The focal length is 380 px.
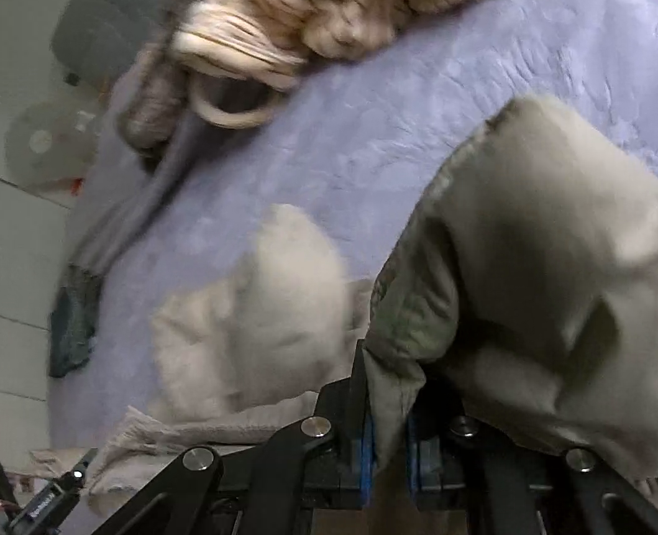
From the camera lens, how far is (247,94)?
0.398m

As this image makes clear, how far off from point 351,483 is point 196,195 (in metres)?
0.460

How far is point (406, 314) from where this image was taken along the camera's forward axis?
7.6 cm

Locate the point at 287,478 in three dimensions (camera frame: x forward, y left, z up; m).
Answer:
(0.065, 0.009, -0.040)

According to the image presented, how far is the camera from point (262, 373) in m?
0.226

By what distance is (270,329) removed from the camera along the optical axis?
0.217 m

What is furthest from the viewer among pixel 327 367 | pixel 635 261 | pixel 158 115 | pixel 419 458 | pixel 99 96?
pixel 99 96

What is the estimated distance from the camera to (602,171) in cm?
5.4

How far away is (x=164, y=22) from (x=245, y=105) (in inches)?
5.86

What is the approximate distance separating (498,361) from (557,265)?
0.024m

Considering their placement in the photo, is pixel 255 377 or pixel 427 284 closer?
pixel 427 284

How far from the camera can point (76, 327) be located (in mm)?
664

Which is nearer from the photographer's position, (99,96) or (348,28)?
(348,28)

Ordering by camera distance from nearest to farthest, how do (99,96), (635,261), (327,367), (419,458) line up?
(635,261)
(419,458)
(327,367)
(99,96)

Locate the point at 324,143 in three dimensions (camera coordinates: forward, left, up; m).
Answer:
(0.333, 0.006, 0.111)

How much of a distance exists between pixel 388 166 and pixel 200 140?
0.338m

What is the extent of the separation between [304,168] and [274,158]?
0.057 meters

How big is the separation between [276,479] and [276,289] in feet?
0.503

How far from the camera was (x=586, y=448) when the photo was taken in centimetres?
5.5

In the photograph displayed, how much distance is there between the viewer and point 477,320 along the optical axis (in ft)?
0.235

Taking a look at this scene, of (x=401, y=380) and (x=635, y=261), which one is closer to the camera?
(x=635, y=261)

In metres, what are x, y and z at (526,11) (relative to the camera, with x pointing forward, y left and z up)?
(0.218, -0.146, 0.201)

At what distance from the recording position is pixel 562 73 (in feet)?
0.612
